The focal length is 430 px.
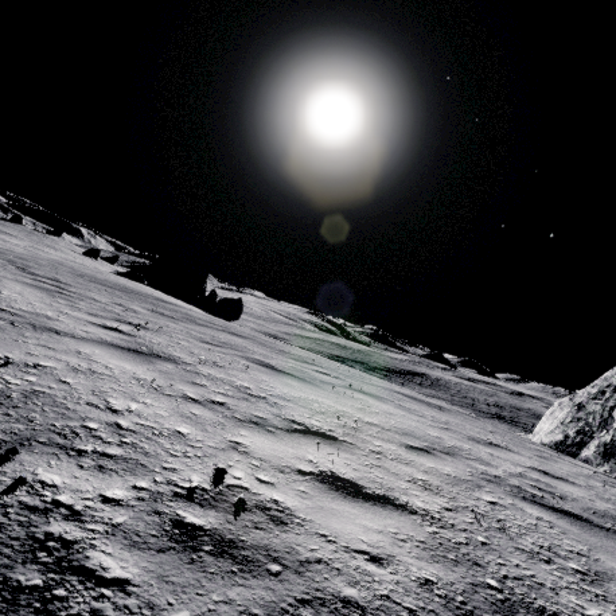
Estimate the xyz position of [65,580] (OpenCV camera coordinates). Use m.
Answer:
(-0.66, 0.74, 1.32)

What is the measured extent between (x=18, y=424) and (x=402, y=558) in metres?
1.88

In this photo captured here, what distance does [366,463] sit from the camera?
3.39m

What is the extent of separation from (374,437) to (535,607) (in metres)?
2.39

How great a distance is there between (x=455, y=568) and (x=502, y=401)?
72.4m

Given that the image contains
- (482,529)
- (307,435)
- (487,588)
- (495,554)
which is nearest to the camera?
(487,588)

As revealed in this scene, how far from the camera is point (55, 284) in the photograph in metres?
9.01

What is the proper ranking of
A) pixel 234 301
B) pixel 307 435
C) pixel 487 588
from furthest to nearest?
pixel 234 301
pixel 307 435
pixel 487 588

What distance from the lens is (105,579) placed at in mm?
1373

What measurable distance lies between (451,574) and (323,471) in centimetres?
101

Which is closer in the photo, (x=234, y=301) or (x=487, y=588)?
(x=487, y=588)

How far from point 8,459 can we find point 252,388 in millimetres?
3078

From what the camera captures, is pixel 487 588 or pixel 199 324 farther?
pixel 199 324

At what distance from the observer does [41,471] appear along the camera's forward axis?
6.04 feet

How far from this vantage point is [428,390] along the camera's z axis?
6391 cm

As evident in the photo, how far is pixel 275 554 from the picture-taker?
1755 millimetres

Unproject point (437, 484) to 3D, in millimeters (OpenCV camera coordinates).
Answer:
(1016, 1348, 3436)

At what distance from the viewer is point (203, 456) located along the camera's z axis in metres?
2.49

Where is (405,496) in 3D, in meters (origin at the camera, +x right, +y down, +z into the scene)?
(0.64, 1.21, 2.91)

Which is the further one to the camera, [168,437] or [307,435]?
[307,435]

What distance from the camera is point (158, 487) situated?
1986mm

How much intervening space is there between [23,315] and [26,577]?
417 cm

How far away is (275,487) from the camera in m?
2.39
